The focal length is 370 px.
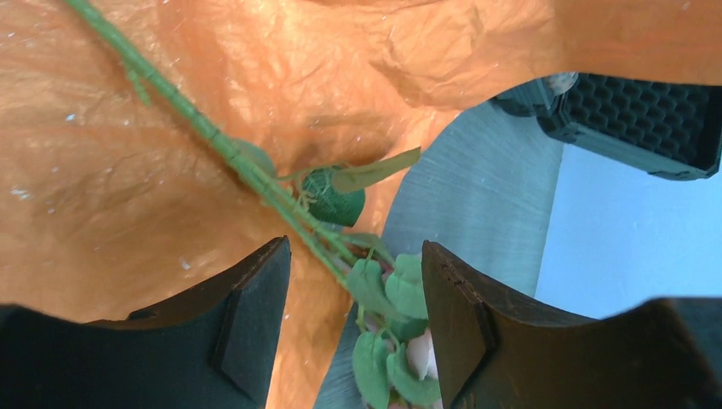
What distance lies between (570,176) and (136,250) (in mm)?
738

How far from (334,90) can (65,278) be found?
0.435 feet

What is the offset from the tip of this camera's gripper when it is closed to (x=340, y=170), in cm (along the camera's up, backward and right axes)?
(3.5, -3.1, -0.7)

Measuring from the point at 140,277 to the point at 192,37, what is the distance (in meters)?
0.087

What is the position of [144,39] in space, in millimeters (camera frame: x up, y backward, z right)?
(54, -118, -70)

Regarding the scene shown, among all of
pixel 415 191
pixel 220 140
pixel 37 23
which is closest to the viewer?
pixel 37 23

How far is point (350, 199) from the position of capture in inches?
7.34

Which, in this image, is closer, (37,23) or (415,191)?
(37,23)

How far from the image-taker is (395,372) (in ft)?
0.673

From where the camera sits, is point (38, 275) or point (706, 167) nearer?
point (38, 275)

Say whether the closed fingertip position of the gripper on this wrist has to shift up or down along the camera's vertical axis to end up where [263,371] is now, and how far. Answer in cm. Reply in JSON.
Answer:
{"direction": "down", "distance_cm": 3.1}

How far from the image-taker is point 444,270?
0.112 meters

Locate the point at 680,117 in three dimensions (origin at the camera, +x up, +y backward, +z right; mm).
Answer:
(101, -416, 366)

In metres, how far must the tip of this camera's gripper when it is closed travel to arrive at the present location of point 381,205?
0.090

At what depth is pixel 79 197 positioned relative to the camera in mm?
112

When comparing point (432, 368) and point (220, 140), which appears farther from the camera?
point (432, 368)

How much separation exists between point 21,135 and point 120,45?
1.48 inches

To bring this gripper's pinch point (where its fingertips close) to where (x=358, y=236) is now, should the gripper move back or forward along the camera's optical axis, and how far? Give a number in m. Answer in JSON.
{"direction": "forward", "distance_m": 0.060}

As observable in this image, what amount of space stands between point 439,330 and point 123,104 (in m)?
0.124

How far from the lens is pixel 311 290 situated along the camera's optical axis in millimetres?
200

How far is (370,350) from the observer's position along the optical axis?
0.202 meters

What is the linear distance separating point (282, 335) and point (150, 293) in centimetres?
7.4

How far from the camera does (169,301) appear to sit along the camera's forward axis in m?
0.087

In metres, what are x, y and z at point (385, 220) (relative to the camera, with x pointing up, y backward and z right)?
(-0.010, -0.242, 0.016)

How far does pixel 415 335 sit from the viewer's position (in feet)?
0.714

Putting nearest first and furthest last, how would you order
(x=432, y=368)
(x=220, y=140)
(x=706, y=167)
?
1. (x=220, y=140)
2. (x=432, y=368)
3. (x=706, y=167)

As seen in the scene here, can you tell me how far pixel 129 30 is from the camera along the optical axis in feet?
0.376
